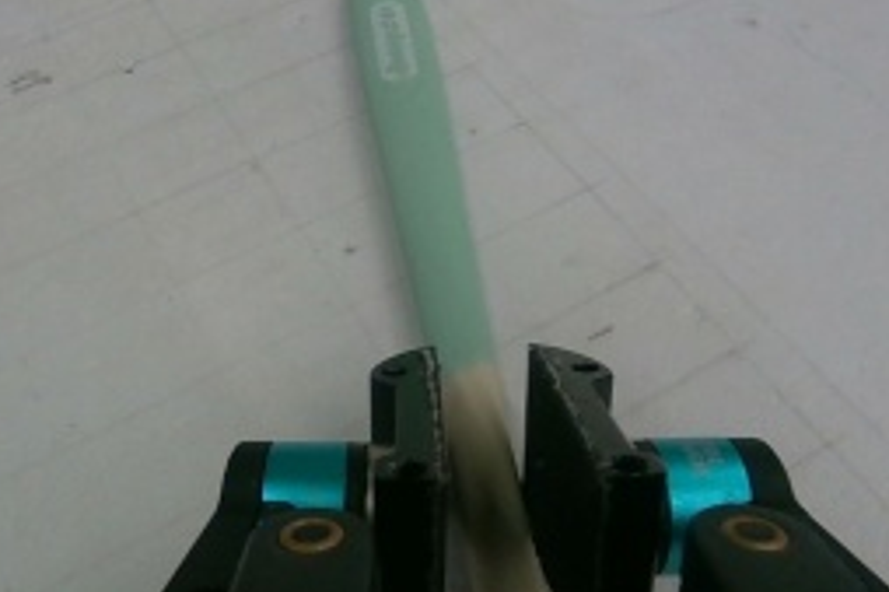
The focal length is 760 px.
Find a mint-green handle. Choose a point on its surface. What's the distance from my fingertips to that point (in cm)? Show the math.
Where the fingertips would meet: pixel (465, 432), depth ~ 11.2 cm
Mint-green handle: pixel (393, 43), depth ~ 15.6 cm
Ahead = object depth - fingertip depth = 15.6 - 11.2 = 4.4 cm
Right of the fingertips ~ -1.1 cm
Down from the fingertips ~ -7.7 cm
Total distance = sqrt(ahead**2 + right**2 + down**2) = sqrt(4.4**2 + (-1.1)**2 + (-7.7)**2) = 8.9 cm
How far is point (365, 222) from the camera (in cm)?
13.4
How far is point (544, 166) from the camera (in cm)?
13.9
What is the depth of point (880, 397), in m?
0.114
